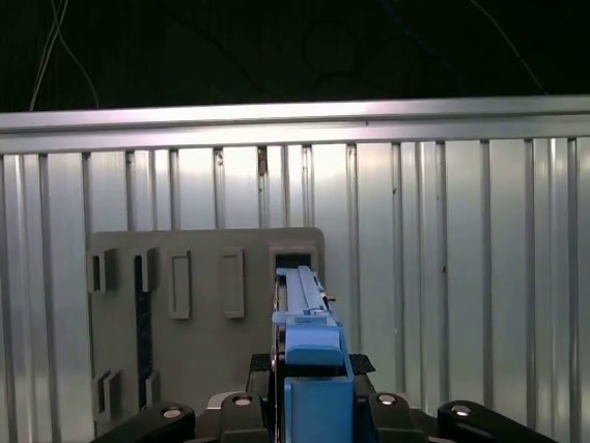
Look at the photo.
Operator: If I'm looking through this camera, how far away is the spot at (443, 144) in centimeters?
Robot: 37.4 centimetres
Operator: Work out how far the spot at (460, 228) is from the camera's viewpoint. (Unit: centimeters)
Robot: 37.5 centimetres
Operator: Estimate the distance that separates the spot at (8, 295) and the spot at (443, 144). (Unit: centimeters)
Robot: 41.9 centimetres
